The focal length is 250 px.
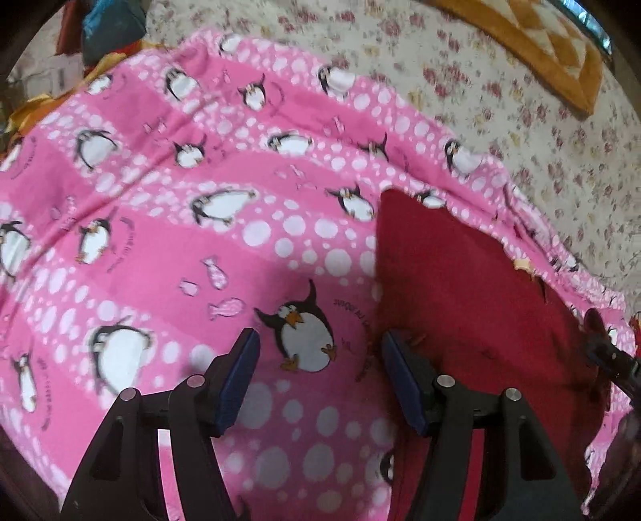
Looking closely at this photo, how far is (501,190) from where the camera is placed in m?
0.263

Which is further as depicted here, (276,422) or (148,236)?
(148,236)

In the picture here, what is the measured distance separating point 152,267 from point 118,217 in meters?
0.078

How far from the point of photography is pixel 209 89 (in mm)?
245

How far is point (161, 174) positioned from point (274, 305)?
0.190 m

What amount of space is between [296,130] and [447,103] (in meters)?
0.219

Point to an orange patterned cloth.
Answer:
(541, 48)

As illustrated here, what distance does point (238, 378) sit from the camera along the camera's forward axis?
0.083 meters

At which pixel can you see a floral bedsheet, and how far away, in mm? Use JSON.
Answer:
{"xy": [501, 100], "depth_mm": 234}

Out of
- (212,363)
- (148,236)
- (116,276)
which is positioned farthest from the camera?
(148,236)

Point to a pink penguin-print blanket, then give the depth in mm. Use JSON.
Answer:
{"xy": [168, 241], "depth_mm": 155}

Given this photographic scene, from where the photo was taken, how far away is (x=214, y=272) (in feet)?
0.488

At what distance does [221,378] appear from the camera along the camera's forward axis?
75mm

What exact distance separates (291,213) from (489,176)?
266 mm

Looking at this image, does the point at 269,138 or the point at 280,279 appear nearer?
the point at 280,279

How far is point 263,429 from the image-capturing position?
10.4cm

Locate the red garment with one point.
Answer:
(473, 305)

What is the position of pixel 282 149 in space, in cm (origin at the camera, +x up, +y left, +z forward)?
(14.6, 4.7, 27.4)

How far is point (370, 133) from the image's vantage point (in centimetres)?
28.1

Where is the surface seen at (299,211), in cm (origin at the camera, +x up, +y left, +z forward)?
(4.8, 1.8, 20.1)

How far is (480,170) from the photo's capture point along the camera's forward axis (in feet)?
0.824
